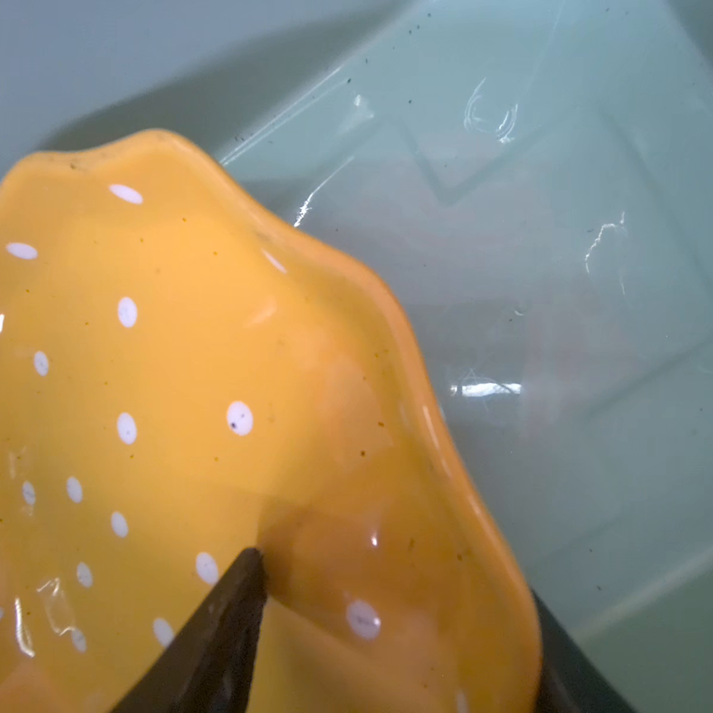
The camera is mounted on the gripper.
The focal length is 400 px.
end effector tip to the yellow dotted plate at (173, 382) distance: 2.5 inches.
